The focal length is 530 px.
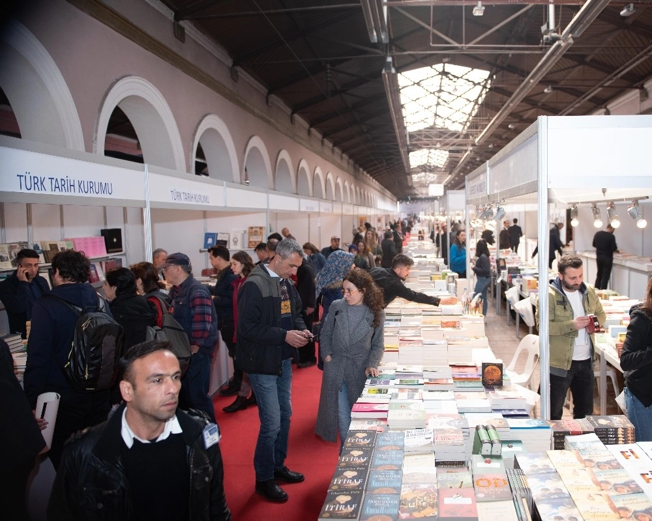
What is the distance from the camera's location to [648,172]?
252cm

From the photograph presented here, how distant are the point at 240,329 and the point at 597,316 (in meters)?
2.41

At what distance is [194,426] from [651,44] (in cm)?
863

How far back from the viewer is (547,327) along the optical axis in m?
2.79

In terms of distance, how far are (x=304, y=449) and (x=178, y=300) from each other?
4.96 ft

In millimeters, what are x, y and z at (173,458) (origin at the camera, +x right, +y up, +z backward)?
(-490, -636, -1707)

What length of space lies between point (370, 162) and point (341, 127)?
11.4 m

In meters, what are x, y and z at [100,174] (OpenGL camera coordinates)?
(-1.35, 0.51, -3.18)

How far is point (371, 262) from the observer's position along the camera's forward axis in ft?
31.9

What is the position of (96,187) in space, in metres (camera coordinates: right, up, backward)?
(-1.36, 0.43, -3.15)

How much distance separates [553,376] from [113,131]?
40.9ft

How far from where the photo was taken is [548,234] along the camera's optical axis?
287 cm

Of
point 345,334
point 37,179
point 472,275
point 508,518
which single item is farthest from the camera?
point 472,275

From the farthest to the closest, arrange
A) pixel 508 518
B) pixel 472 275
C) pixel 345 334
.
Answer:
pixel 472 275 > pixel 345 334 > pixel 508 518

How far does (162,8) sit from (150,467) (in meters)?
5.85

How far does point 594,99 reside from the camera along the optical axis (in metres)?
12.7

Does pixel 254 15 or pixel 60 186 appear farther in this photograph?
pixel 254 15

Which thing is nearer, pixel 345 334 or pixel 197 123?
pixel 345 334

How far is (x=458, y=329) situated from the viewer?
4.16 m

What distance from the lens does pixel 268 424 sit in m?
3.14

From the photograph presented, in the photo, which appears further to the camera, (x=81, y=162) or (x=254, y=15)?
(x=254, y=15)

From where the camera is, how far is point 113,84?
5141 mm

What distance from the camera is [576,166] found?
8.41ft
